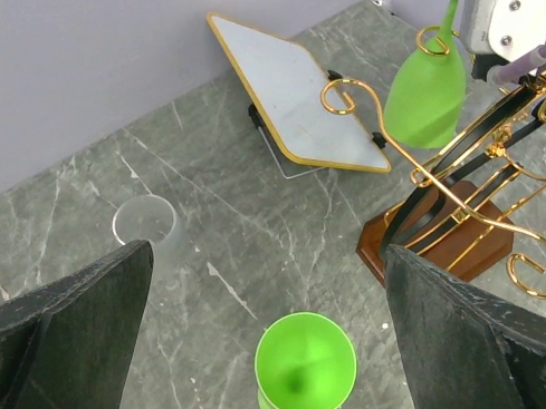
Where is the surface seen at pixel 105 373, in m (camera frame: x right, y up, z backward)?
(-0.043, -0.043, -0.111)

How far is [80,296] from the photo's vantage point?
0.319 feet

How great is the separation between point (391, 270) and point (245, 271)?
435mm

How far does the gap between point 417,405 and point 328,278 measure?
452mm

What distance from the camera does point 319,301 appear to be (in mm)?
552

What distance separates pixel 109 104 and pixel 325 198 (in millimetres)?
345

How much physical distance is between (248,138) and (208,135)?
0.208 feet

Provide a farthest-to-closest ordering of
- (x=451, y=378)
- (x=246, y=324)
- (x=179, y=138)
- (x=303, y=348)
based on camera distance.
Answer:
(x=179, y=138) → (x=246, y=324) → (x=303, y=348) → (x=451, y=378)

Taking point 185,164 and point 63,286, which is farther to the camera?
point 185,164

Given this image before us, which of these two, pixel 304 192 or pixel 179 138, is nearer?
pixel 304 192

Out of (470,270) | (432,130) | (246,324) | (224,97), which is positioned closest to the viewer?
(432,130)

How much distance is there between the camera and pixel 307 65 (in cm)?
71.7

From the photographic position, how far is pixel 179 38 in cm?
63.9

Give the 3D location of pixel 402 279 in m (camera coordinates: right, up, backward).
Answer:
(0.039, -0.023, -0.132)

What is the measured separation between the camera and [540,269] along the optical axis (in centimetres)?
57.6

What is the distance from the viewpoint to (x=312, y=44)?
2.650ft

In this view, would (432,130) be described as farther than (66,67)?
No

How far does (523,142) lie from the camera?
704 mm

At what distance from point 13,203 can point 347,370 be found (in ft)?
1.669

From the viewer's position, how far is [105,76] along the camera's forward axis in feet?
1.968

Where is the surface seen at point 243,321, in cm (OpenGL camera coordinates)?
(-3.5, -14.3, -53.5)

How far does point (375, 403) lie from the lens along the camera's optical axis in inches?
19.39

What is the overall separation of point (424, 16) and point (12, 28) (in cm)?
72.9
